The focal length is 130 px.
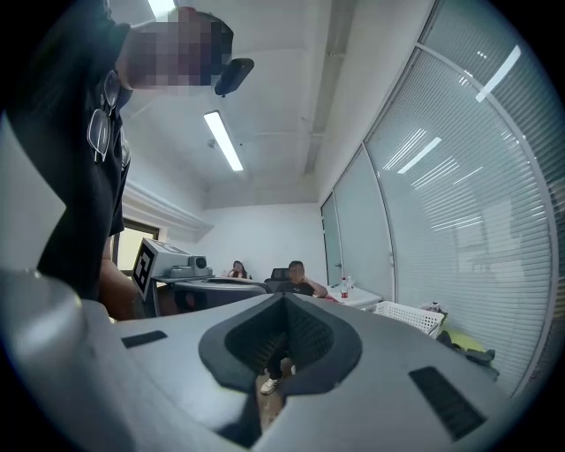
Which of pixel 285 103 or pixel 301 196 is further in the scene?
pixel 301 196

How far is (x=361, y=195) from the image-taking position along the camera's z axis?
142.3 cm

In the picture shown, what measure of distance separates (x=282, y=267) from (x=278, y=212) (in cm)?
130.5

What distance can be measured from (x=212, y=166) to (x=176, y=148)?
3.024 ft

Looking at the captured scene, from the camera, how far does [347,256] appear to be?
1.851 meters

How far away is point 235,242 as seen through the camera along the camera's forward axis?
306.4cm

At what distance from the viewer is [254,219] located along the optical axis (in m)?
3.199

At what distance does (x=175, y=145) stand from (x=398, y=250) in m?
3.841

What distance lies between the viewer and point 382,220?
1.079 meters

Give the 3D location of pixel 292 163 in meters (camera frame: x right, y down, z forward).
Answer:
(0.218, -1.586, 3.189)

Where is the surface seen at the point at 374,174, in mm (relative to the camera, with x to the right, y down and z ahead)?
(894, -512, 1117)

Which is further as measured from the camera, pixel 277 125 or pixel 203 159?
pixel 203 159

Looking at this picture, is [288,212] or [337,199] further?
[288,212]

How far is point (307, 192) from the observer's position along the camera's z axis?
3.370 meters

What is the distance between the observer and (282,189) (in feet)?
11.147

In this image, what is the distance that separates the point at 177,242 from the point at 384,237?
358.6 centimetres

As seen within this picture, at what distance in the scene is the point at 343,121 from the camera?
1507 mm

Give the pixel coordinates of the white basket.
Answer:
[408, 315]
